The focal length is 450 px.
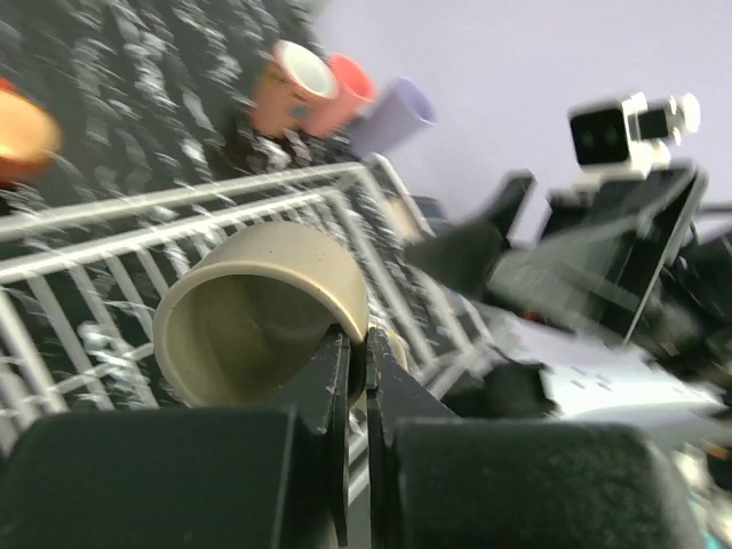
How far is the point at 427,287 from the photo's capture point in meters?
0.71

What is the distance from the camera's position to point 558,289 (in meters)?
0.21

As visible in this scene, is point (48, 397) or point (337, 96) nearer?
point (48, 397)

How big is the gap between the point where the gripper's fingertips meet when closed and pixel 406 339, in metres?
0.48

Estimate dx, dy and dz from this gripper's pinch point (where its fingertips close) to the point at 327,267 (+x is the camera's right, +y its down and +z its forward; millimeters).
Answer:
(-10, -23, -12)

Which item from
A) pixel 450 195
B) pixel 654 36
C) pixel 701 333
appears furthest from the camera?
pixel 450 195

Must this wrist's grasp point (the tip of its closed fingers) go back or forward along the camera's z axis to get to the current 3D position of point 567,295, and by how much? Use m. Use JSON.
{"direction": "forward", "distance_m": 0.067}

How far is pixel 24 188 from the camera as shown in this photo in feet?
1.21

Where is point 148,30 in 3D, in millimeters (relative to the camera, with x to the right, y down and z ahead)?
(-268, -303, 538)

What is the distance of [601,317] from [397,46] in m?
0.74

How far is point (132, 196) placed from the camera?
43.0 cm

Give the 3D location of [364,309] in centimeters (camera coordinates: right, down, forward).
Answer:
(-0.1, 1.0, 14.4)

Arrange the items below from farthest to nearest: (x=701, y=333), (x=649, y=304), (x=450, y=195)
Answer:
1. (x=450, y=195)
2. (x=701, y=333)
3. (x=649, y=304)

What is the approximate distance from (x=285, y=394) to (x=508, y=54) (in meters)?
0.78

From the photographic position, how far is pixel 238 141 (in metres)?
0.56

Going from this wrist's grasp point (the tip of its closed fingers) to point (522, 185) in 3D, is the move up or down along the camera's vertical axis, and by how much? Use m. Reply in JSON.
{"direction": "up", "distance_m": 0.084}

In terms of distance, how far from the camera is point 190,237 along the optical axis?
457 mm

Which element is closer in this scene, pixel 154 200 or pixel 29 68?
pixel 154 200

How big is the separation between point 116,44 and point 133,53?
0.059 feet

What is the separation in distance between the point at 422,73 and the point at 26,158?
0.66 m

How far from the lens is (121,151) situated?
444mm

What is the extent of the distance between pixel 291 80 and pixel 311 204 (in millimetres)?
156

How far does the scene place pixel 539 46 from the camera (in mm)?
688

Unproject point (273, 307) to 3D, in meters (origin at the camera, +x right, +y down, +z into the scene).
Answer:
(-0.038, 0.011, 0.180)

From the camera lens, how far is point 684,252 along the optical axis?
11.17 inches

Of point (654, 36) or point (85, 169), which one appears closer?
point (85, 169)

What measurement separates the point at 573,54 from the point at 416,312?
0.46 m
